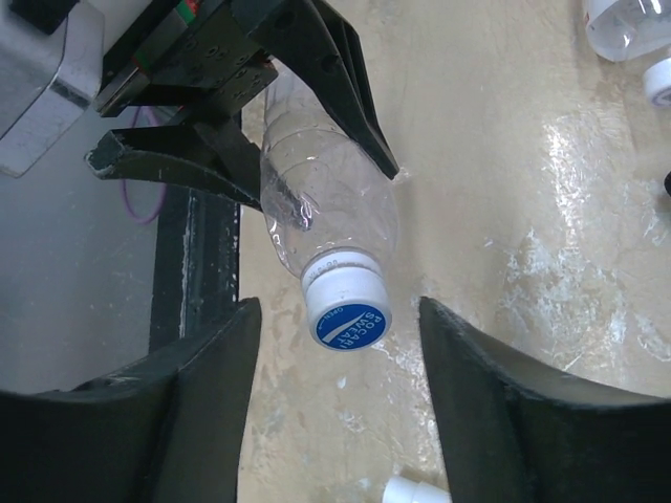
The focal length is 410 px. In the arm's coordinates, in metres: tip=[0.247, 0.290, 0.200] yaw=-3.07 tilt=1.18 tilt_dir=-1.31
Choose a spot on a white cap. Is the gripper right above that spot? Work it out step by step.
White cap: pixel (346, 296)
Spot straight below the gripper: (339, 307)
Gap right in the image: about 0.008 m
Gap up in the image: about 0.001 m
Image right, in the arm's axes = (cos(yaw), sin(yaw)) = (cos(-3.07), sin(-3.07)) = (-0.997, -0.072)
Image up, in the arm's axes = (-sin(yaw), cos(yaw)) = (0.072, -0.997)
Move = gap right * image right + gap up * image up = 0.008 * (-0.997, -0.072) + 0.001 * (0.072, -0.997) = (-0.008, -0.002) m
Target = tip + move = (0.247, 0.290) + (-0.008, -0.002) = (0.239, 0.288) m
Distance to move = sqrt((-0.008)^2 + (-0.002)^2) = 0.008 m
Lined up (within 0.02 m)? 0.008 < 0.02, so yes
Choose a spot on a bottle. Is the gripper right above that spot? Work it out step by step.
Bottle: pixel (327, 198)
Spot straight below the gripper: (339, 307)
Gap right in the image: about -0.007 m
Gap up in the image: about 0.045 m
Image right, in the arm's axes = (cos(yaw), sin(yaw)) = (cos(-3.07), sin(-3.07)) = (-0.997, -0.072)
Image up, in the arm's axes = (-sin(yaw), cos(yaw)) = (0.072, -0.997)
Move = gap right * image right + gap up * image up = -0.007 * (-0.997, -0.072) + 0.045 * (0.072, -0.997) = (0.010, -0.044) m
Target = tip + move = (0.247, 0.290) + (0.010, -0.044) = (0.257, 0.246) m
Distance to move = sqrt(0.010^2 + (-0.044)^2) = 0.045 m
Lined up (within 0.02 m)? 0.045 >= 0.02, so no
